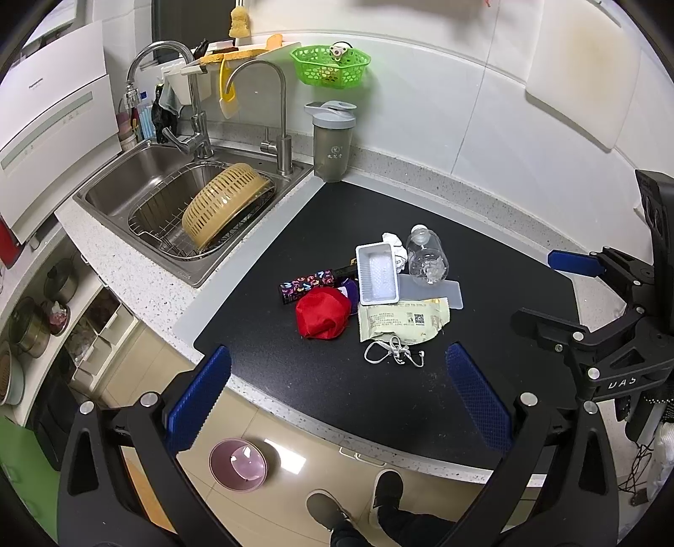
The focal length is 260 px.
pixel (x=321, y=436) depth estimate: 25.3 cm
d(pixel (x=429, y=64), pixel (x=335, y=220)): 37.6 cm
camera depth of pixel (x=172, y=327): 31.4 cm
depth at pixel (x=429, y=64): 35.7 cm
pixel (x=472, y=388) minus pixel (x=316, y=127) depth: -37.9 cm
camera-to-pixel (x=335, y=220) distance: 47.2 cm
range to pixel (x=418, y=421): 26.8 cm
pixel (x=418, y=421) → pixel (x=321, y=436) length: 11.9 cm
